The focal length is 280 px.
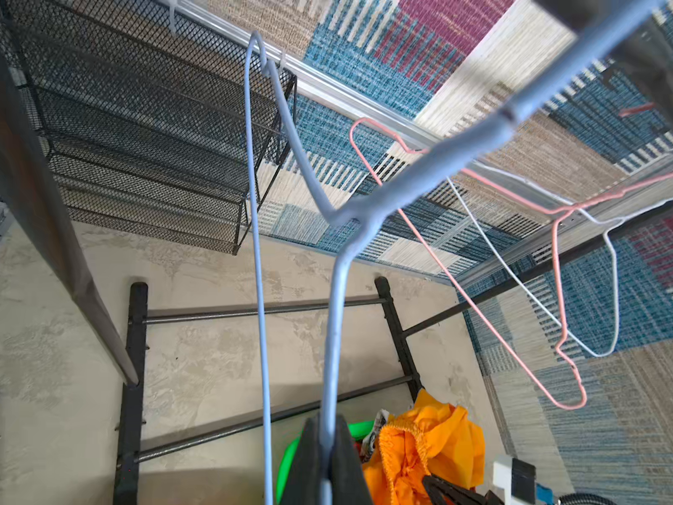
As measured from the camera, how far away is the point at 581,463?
656 millimetres

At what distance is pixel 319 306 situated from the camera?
0.639 metres

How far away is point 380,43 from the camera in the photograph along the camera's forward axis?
39.6cm

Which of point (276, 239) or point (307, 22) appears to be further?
point (276, 239)

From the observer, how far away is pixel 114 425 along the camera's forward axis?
0.400 meters

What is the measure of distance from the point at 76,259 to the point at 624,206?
988 millimetres

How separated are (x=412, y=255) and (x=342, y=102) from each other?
0.529 meters

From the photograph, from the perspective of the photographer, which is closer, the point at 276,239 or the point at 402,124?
the point at 402,124

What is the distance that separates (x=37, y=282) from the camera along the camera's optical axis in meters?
0.418

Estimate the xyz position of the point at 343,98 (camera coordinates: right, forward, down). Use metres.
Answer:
(0.011, 0.457, -0.236)

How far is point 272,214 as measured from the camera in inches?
26.93

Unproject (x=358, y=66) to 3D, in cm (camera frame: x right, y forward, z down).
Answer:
(3.3, 41.9, -26.2)

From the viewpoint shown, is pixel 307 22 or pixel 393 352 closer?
pixel 307 22

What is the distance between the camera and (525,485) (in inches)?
13.77

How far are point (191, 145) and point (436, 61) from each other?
0.421m

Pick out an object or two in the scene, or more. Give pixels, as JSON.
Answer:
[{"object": "pale blue wire hanger", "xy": [462, 148]}]

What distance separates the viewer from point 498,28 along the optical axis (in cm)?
39.0

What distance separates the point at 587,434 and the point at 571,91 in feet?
2.234
